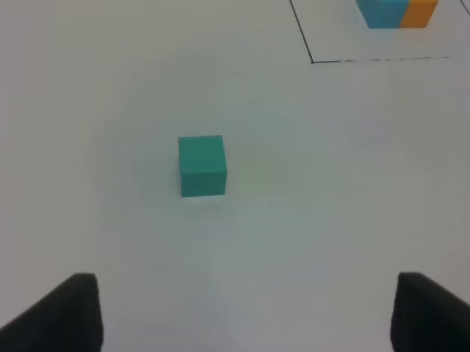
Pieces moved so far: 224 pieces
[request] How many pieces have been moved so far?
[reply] So far, 224 pieces have been moved.
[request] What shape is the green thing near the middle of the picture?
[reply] It is shaped like a cube or a short box.
[request] Determine whether the teal cube at (202, 166) is narrower than 2 cm.
[reply] No.
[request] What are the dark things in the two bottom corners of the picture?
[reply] They look like the fingertips of the gripper.
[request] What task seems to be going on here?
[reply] It looks like a block is about to be picked up, perhaps to go with the others at the top right.
